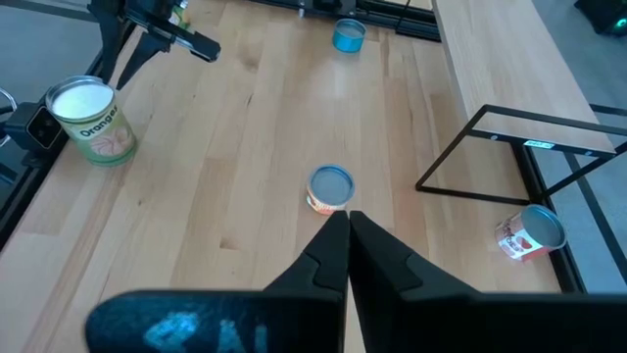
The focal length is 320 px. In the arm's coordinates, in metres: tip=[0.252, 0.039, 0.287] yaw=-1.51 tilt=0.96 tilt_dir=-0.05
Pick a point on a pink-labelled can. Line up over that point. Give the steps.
Pink-labelled can: at (530, 233)
Where the gripper would land: (278, 336)
Gap right in the image ≈ 0.327 m
Gap up in the image ≈ 0.120 m
Image right, in the arm's axes = (cos(yaw), sin(yaw)) = (cos(-1.51), sin(-1.51)) = (0.061, -0.998)
Image up, in the arm's axes = (-sin(yaw), cos(yaw)) = (0.998, 0.061)
Move = gap right * image right + gap up * image up = 0.327 * (0.061, -0.998) + 0.120 * (0.998, 0.061) = (0.140, -0.319) m
Target = tip + move = (0.252, 0.039) + (0.140, -0.319) = (0.392, -0.280) m
Length of the move = sqrt(0.140^2 + (-0.319)^2) = 0.348 m
Lined up before moving (within 0.02 m)? 0.348 >= 0.02, so no
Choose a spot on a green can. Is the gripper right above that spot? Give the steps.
Green can: at (81, 104)
Where the gripper would land: (278, 336)
Gap right in the image ≈ -0.247 m
Gap up in the image ≈ 0.219 m
Image right, in the arm's axes = (cos(yaw), sin(yaw)) = (cos(-1.51), sin(-1.51)) = (0.061, -0.998)
Image up, in the arm's axes = (-sin(yaw), cos(yaw)) = (0.998, 0.061)
Move = gap right * image right + gap up * image up = -0.247 * (0.061, -0.998) + 0.219 * (0.998, 0.061) = (0.203, 0.260) m
Target = tip + move = (0.252, 0.039) + (0.203, 0.260) = (0.455, 0.299) m
Length of the move = sqrt(0.203^2 + 0.260^2) = 0.330 m
Lined up (within 0.02 m)? 0.330 >= 0.02, so no
